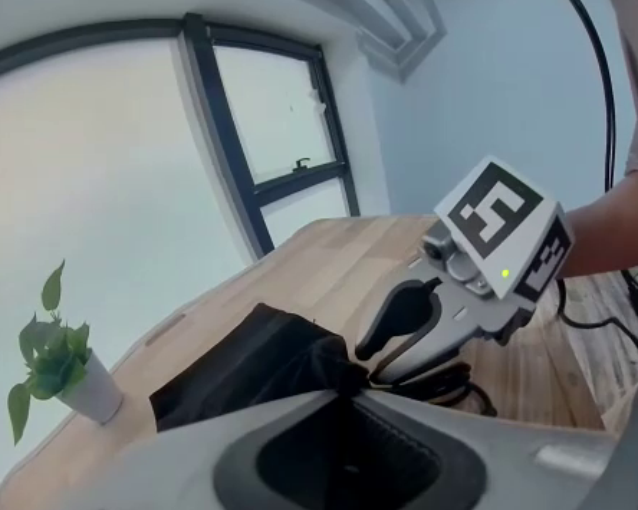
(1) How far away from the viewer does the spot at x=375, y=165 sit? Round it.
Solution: 141 centimeters
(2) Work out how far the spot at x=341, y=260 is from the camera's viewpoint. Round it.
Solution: 50 centimeters
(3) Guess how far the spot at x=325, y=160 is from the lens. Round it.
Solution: 143 centimeters
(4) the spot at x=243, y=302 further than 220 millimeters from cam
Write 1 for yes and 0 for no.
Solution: 1
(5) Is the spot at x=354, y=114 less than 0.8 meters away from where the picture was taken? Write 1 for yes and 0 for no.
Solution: 0
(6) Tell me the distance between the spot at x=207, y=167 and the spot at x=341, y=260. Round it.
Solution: 75 centimeters
